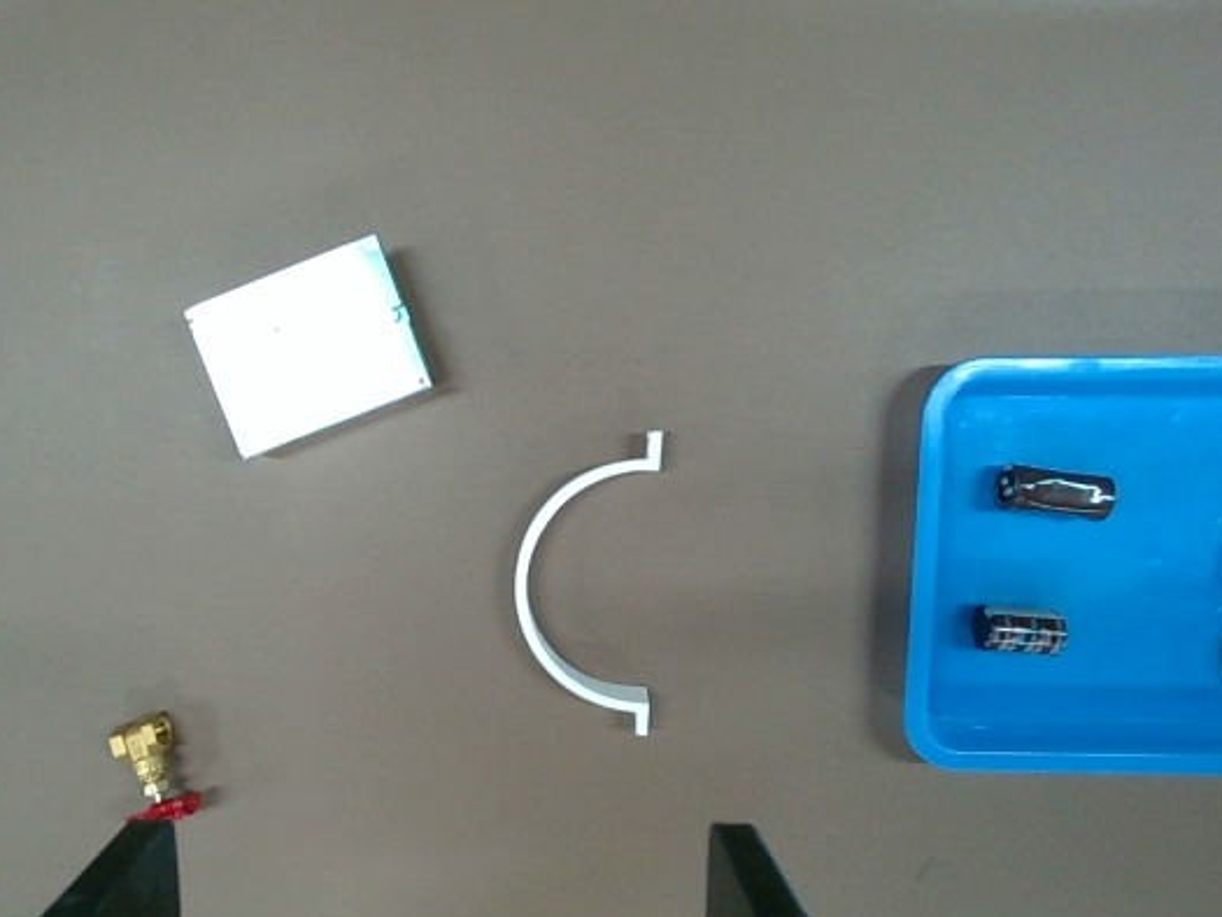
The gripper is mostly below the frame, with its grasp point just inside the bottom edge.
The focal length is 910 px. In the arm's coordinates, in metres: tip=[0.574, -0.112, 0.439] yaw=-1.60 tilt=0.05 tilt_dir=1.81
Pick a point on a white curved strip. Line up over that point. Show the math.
White curved strip: at (622, 697)
Going straight down, the gripper lands at: (516, 560)
Gap right in the picture ≈ 0.069 m
Gap up in the picture ≈ -0.094 m
Picture right, in the arm's axes = (cos(yaw), sin(yaw)) = (cos(-1.60), sin(-1.60)) = (-0.029, -1.000)
Picture up, in the arm's axes = (-sin(yaw), cos(yaw)) = (1.000, -0.029)
Move = gap right * picture right + gap up * picture up = 0.069 * (-0.029, -1.000) + (-0.094) * (1.000, -0.029) = (-0.096, -0.066) m
Target = tip + move = (0.574, -0.112) + (-0.096, -0.066) = (0.478, -0.178) m
Length of the move = sqrt((-0.096)^2 + (-0.066)^2) = 0.116 m
Lined up to begin with (within 0.02 m)? 0.116 >= 0.02, so no
